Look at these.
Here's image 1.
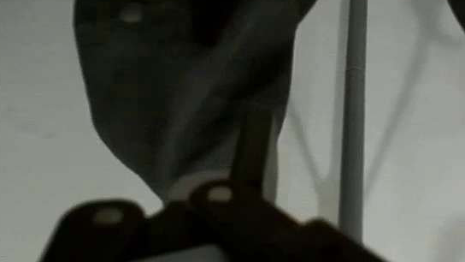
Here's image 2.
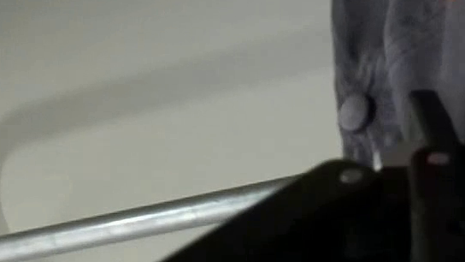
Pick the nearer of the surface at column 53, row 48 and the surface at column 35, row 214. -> The surface at column 35, row 214
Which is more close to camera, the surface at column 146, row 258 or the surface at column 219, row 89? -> The surface at column 146, row 258
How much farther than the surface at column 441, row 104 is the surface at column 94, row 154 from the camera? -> Approx. 70.6 cm
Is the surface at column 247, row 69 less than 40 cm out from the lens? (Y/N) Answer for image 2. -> N
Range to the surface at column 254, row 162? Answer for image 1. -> Approx. 13.1 cm
